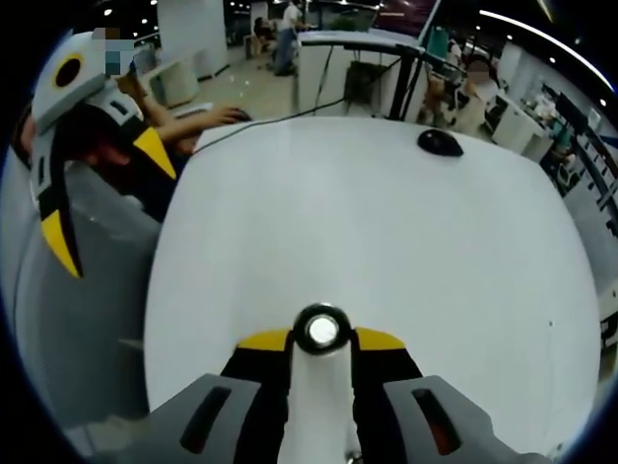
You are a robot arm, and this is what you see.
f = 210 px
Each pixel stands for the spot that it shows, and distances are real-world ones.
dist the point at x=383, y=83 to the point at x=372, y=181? About 197.0 cm
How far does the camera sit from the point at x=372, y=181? About 27.6 cm
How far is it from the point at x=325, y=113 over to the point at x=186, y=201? About 180.2 cm
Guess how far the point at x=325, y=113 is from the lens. About 169.2 cm
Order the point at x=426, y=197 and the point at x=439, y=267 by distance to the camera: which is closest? The point at x=439, y=267
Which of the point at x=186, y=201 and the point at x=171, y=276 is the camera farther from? The point at x=186, y=201
